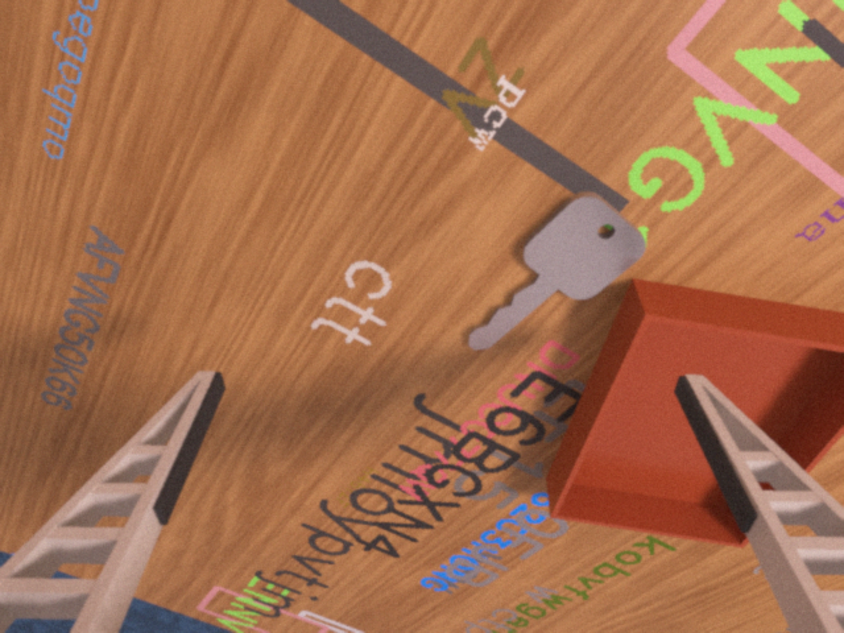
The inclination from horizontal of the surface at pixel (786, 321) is 90°.
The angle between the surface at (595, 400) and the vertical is 0°.
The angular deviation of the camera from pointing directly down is 37°.
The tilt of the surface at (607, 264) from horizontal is 0°.
